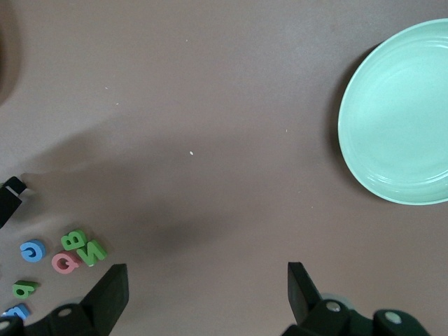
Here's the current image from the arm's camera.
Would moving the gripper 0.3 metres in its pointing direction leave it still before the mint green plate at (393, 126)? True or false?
false

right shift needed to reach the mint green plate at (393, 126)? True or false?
true

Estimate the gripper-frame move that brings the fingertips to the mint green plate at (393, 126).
0.209 metres to the right, 0.092 metres up and 0.162 metres forward

